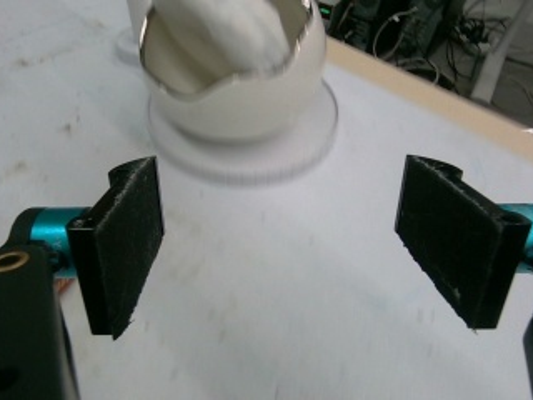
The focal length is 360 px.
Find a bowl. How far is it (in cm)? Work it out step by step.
Location: (225, 104)
Edges: (145, 78), (321, 66)
Span in the image = sqrt((321 - 145)**2 + (78 - 66)**2) = 176 px
Physical span ~ 11.9 cm
Depth = focal length * physical span / span in the image = 360 * 11.9 / 176 = 24.3 cm
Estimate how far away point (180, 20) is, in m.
0.25
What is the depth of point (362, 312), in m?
0.22
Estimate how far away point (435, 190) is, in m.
0.09
